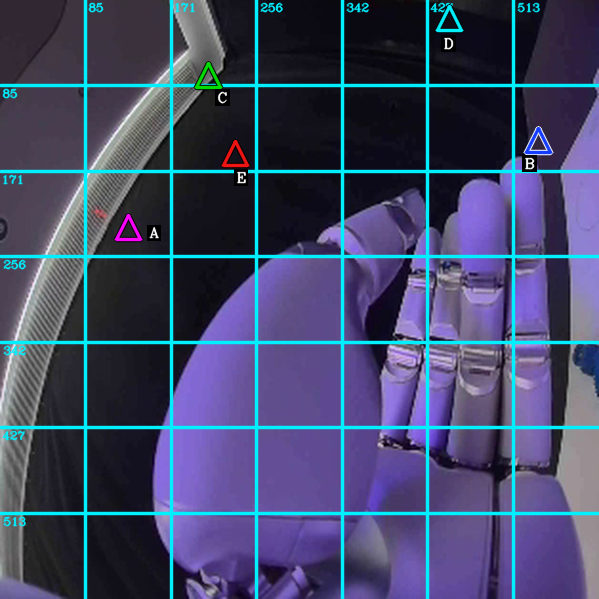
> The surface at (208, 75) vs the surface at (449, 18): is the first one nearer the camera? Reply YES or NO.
NO.
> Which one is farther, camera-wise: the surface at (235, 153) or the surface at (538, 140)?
surface at (235, 153)
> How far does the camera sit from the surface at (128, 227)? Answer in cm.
101.5
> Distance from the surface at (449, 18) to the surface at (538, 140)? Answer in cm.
75.5
